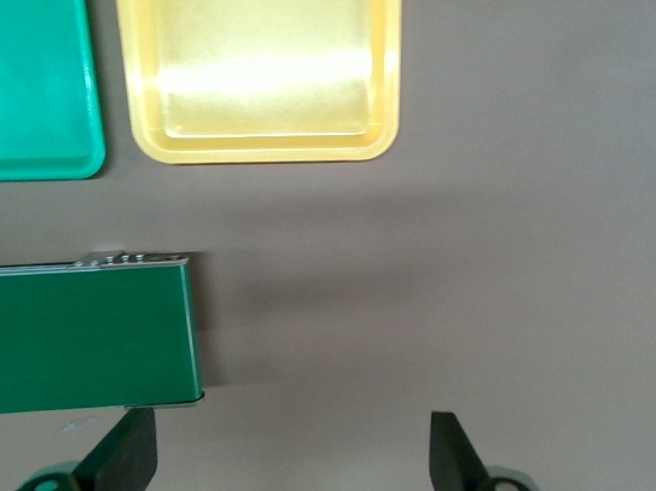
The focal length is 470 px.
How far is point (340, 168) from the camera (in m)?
0.51
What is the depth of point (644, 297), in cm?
56.5
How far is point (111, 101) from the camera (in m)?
0.48
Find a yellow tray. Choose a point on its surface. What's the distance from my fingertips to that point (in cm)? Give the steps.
Where the fingertips would meet: at (297, 422), depth ≈ 16.4 cm
Yellow tray: at (259, 60), depth ≈ 47.4 cm
Forward = object depth − fingertip depth = 47.4 − 16.4 = 31.0 cm
Right of the fingertips ≈ -5.9 cm
Down from the fingertips ≈ -25.5 cm
Straight-line distance = √(forward² + right² + down²) = √(31.0² + (-5.9)² + (-25.5)²) = 40.6 cm
